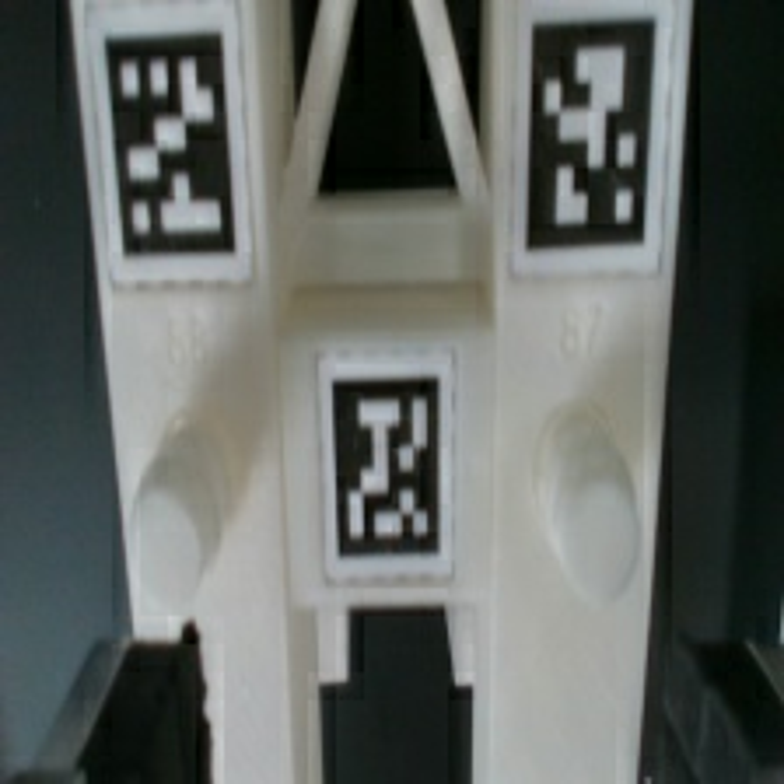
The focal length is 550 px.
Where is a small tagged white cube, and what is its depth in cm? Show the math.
Position in the image: (386, 421)
Endpoints: (323, 465), (453, 465)
Apparent span = 453 − 323 = 130 px
Physical span ≈ 2.3 cm
Depth = focal length × physical span / apparent span = 550 × 2.3 / 130 = 9.7 cm
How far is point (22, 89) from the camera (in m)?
0.187
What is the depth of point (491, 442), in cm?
9.7
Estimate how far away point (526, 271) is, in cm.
9.1
